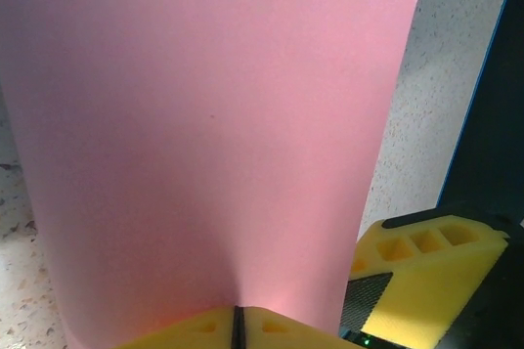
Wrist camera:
Q1. How should the jaws travel relative to themselves to get to the pink paper seen at [197, 107], in metres? Use a full sentence.
A1. Expressed in the hand's own frame, the displacement to the pink paper seen at [197, 107] is 0.010 m to the left, 0.049 m up and 0.020 m forward.

